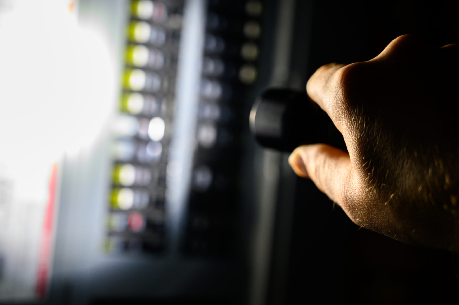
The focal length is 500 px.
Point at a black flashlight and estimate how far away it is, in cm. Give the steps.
Pixel: (291, 121)
Edges: (251, 111), (342, 135)
Size in the image = √((342 − 251)² + (135 − 111)²) = 94 px
Physical size ≈ 5.2 cm
Depth = focal length × physical size ÷ size in the image = 500 × 5.2 ÷ 94 = 27.7 cm
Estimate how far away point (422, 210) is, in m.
0.224
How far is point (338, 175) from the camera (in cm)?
25.2
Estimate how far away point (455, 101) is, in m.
0.220
